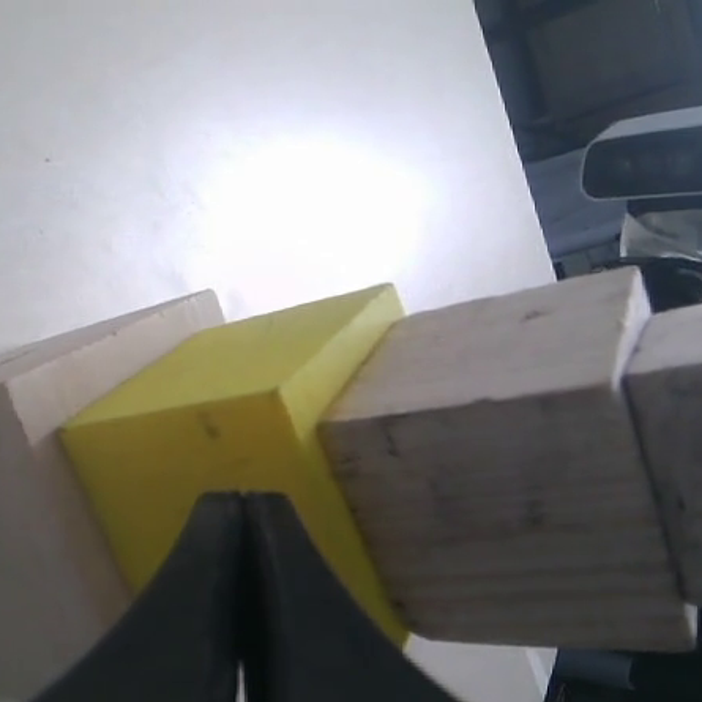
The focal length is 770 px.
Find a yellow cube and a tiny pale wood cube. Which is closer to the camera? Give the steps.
Yellow cube: pixel (224, 410), depth ≈ 14.5 cm
Tiny pale wood cube: pixel (481, 440), depth ≈ 12.4 cm
Comparison: 12.4 < 14.5
Closer: tiny pale wood cube
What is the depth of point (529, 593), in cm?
13.0
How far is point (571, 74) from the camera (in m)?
3.864
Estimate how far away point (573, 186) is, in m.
2.135
